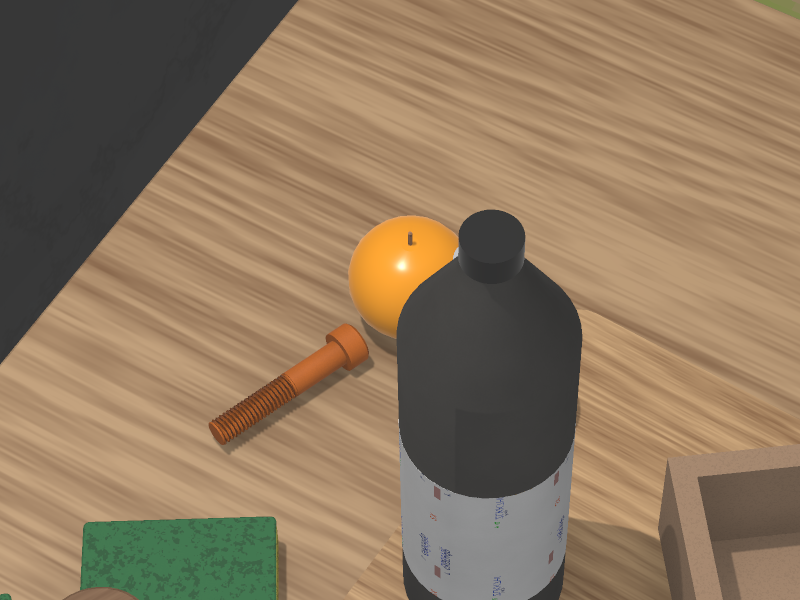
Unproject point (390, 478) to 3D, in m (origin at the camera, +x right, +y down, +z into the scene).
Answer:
(-0.005, 0.100, 1.439)

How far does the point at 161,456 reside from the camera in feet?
4.755

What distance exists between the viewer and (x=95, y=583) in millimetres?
1373

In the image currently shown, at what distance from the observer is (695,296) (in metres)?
1.507

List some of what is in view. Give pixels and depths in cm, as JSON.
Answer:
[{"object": "bottle", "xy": [487, 422], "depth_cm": 119.2}]

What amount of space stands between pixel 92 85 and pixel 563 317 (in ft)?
1.456

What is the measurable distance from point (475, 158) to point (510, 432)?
1.299 ft

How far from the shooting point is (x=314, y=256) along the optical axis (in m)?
1.528

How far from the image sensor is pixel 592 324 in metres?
1.494

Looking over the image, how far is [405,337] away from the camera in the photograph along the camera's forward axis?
120.2 centimetres

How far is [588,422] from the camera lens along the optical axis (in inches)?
57.32

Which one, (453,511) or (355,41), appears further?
(355,41)

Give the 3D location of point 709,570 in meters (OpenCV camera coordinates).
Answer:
(0.159, 0.139, 1.315)

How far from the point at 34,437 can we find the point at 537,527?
32.7 cm

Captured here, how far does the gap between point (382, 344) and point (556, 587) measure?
19.9 cm

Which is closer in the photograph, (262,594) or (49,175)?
(262,594)

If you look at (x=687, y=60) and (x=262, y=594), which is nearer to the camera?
(x=262, y=594)

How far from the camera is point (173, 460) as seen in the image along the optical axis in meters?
1.448
